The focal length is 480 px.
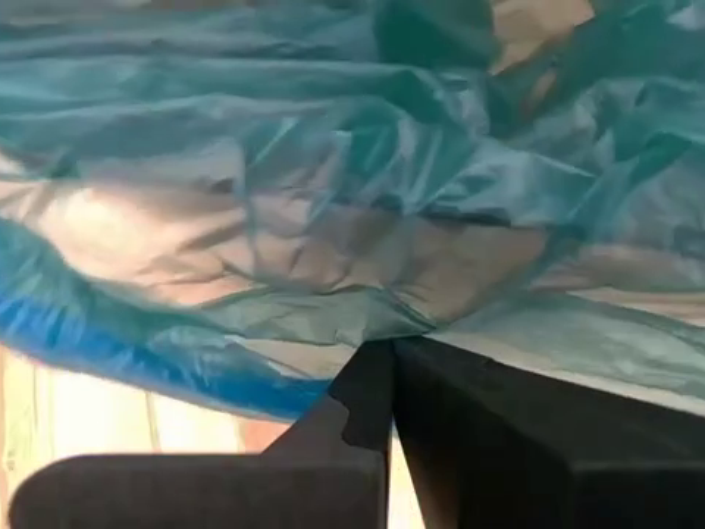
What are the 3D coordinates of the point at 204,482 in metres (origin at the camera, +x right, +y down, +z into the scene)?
(-0.012, 0.017, 0.037)

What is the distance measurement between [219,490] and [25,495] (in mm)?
16

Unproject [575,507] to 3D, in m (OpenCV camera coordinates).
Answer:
(0.016, 0.018, 0.035)

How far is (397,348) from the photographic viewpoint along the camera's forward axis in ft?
0.317

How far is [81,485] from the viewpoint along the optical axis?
0.036m

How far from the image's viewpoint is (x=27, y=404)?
327 mm

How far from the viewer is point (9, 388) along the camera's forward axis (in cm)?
33.0

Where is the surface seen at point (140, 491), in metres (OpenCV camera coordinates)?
(-0.017, 0.018, 0.037)

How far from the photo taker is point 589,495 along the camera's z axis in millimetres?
35

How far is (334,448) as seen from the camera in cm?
5.9

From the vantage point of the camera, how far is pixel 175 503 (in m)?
0.037

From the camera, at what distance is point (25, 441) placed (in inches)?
12.68

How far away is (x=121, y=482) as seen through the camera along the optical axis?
3.7 cm
